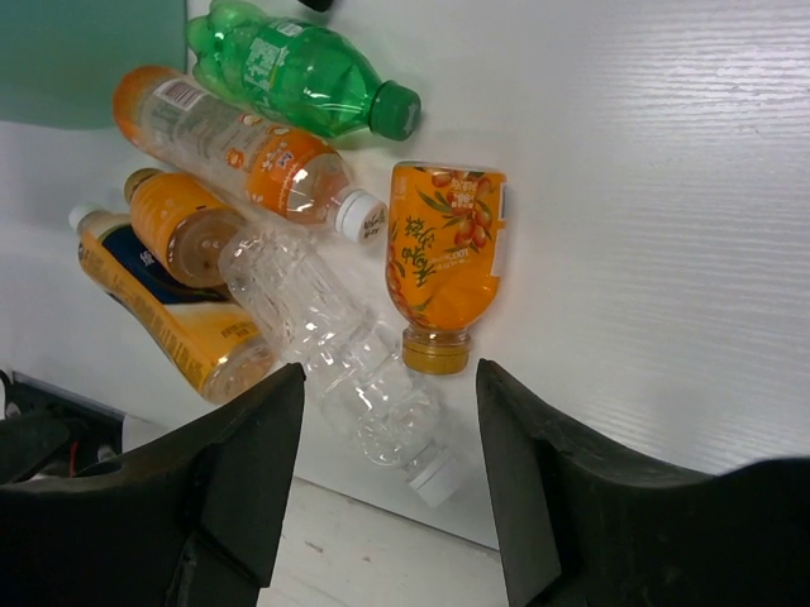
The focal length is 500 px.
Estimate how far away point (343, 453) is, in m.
0.370
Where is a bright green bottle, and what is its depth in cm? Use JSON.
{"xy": [285, 68], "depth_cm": 28.4}
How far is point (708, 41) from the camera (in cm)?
23.9
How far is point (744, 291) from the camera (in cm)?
24.4
